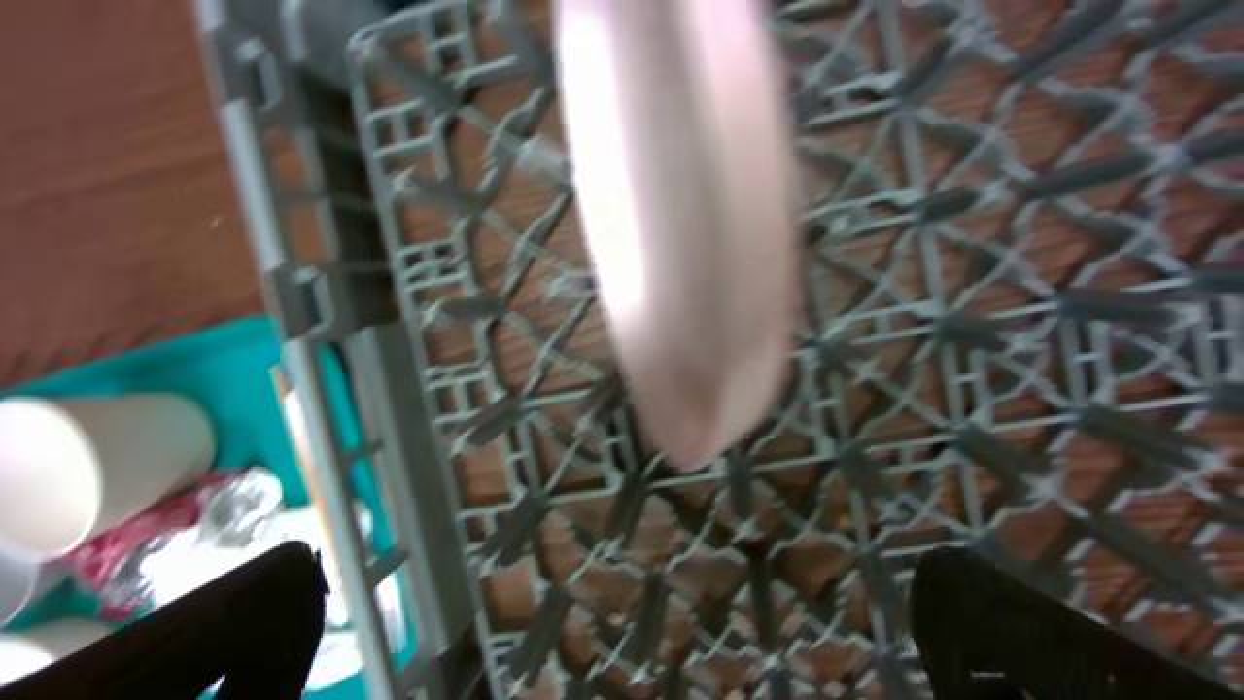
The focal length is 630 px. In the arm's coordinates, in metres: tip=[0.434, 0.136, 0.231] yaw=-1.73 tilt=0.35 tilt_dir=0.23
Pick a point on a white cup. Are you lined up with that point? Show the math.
White cup: pixel (98, 454)
Going straight down, the gripper lands at: (681, 370)
Offset right in the image: about -0.265 m
Offset up in the image: about -0.035 m
Image right, in the arm's axes = (cos(yaw), sin(yaw)) = (cos(-1.73), sin(-1.73)) = (-0.159, -0.987)
Image up, in the arm's axes = (-sin(yaw), cos(yaw)) = (0.987, -0.159)
Move = offset right * image right + offset up * image up = -0.265 * (-0.159, -0.987) + (-0.035) * (0.987, -0.159) = (0.008, 0.267) m
Target = tip + move = (0.434, 0.136) + (0.008, 0.267) = (0.442, 0.403) m
Distance to move = sqrt(0.008^2 + 0.267^2) = 0.267 m
Lined up (within 0.02 m)? 0.267 >= 0.02, so no
